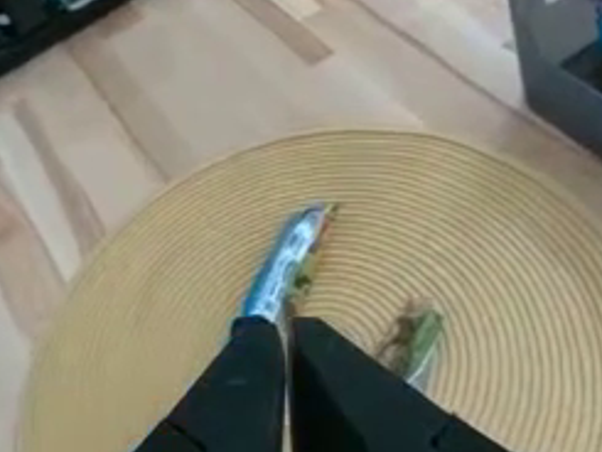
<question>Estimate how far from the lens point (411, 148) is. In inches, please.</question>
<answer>21.6</answer>
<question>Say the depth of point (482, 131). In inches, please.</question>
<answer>21.4</answer>
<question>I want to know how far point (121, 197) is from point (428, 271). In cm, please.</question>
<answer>23.1</answer>
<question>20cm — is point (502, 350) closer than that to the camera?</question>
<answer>No.</answer>
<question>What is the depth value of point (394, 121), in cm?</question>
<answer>56.5</answer>
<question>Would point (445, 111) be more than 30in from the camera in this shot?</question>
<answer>No.</answer>
